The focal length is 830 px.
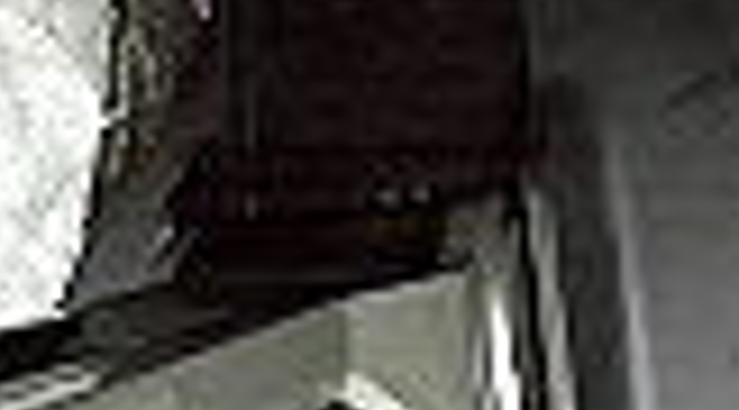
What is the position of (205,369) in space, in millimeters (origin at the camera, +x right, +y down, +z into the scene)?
(-37, 37, 193)

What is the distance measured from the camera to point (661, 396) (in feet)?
1.294

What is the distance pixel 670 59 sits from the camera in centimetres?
39.4

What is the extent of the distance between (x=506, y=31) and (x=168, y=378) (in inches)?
11.85

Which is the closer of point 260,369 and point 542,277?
point 260,369

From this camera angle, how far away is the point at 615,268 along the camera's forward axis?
40.1 centimetres

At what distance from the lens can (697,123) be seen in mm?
390

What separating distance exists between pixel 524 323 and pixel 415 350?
11.2cm

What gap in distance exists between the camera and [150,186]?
1.764ft

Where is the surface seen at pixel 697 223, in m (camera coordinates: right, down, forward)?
(0.156, 0.009, 0.390)

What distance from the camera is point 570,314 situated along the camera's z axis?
1.335ft

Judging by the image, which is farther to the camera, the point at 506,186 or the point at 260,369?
the point at 506,186

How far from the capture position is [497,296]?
379 millimetres

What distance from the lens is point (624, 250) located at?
1.312ft

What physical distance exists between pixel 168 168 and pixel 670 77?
12.25 inches

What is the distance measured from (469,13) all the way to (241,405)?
0.294 m

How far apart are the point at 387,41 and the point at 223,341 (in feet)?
0.962

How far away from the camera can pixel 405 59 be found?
45.6cm

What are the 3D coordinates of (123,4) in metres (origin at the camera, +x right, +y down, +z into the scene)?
(-0.110, -0.090, 0.367)

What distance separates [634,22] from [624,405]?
187 millimetres
